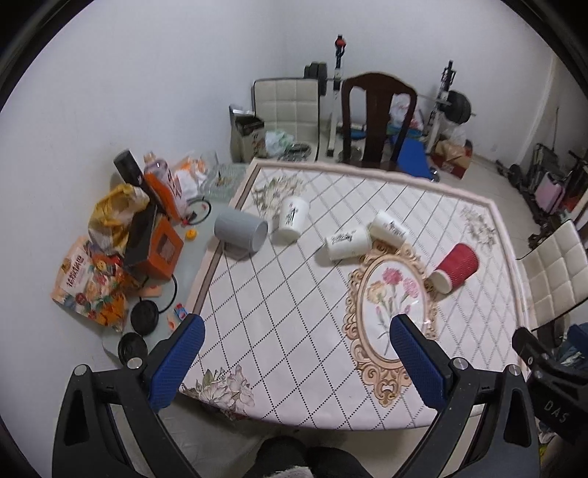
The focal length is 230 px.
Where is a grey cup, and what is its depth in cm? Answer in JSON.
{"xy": [241, 233], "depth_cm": 48.1}
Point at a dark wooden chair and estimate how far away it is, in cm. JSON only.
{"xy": [379, 121], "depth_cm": 104.8}
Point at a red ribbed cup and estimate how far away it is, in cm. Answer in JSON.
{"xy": [456, 267], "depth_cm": 41.0}
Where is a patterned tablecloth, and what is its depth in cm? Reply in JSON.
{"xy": [294, 312], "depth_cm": 45.2}
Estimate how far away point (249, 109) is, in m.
1.176
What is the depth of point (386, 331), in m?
0.416
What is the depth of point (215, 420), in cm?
52.6
